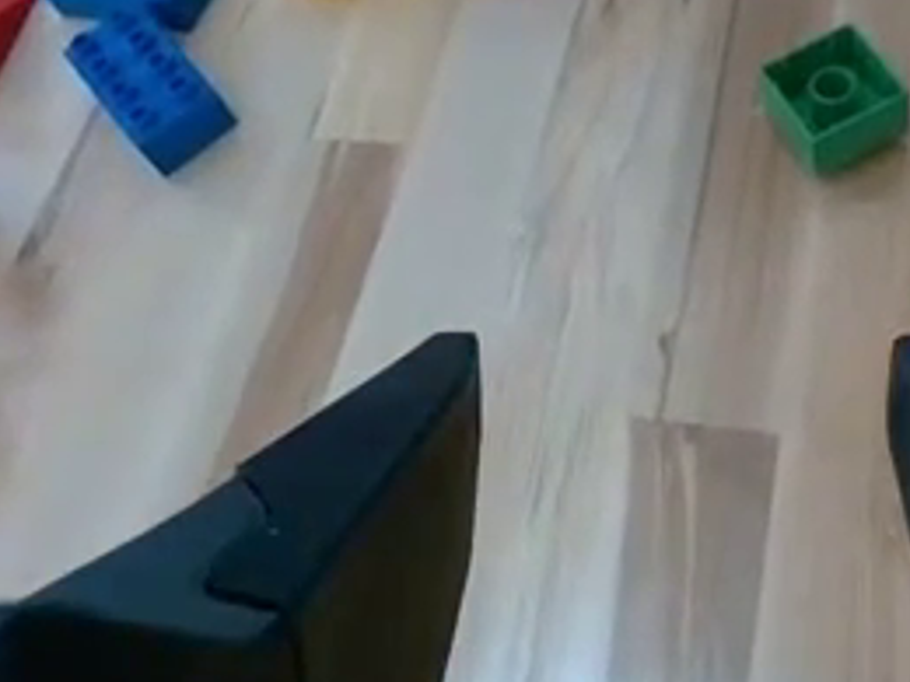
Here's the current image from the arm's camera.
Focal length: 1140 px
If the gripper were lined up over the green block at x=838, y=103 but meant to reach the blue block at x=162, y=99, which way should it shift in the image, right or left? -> left
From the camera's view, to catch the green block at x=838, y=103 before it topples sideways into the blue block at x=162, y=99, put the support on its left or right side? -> left
